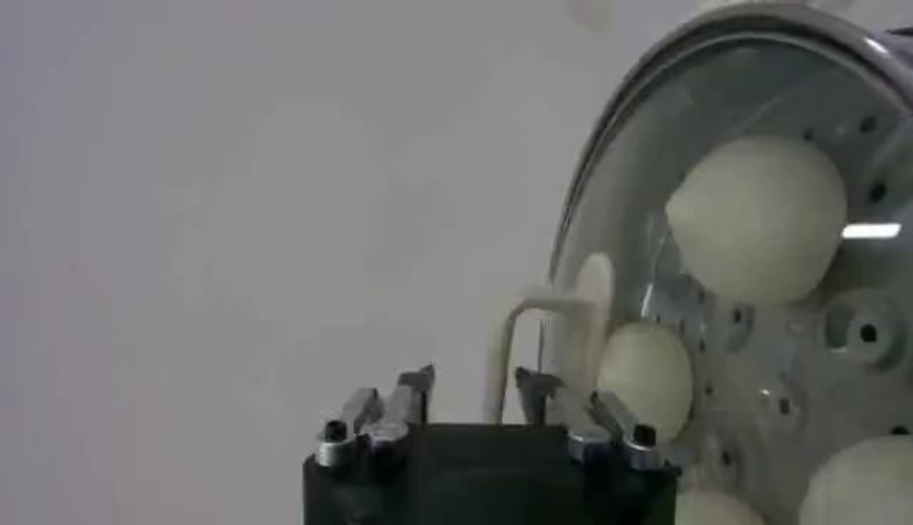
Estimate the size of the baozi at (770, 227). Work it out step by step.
Actual size: about 7.0 cm
Edge pixels: (703, 160), (822, 279)
Size in pixels = sqrt((822 - 703)^2 + (279 - 160)^2) = 168 px
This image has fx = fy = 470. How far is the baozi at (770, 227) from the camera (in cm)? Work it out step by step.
Depth = focal length * actual size / size in pixels = 470 * 7.0 / 168 = 19.6 cm
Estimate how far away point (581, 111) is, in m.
0.546
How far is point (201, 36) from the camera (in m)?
0.530
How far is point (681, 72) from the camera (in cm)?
22.3
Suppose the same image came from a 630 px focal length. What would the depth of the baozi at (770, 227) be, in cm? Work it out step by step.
Depth = focal length * actual size / size in pixels = 630 * 7.0 / 168 = 26.2 cm
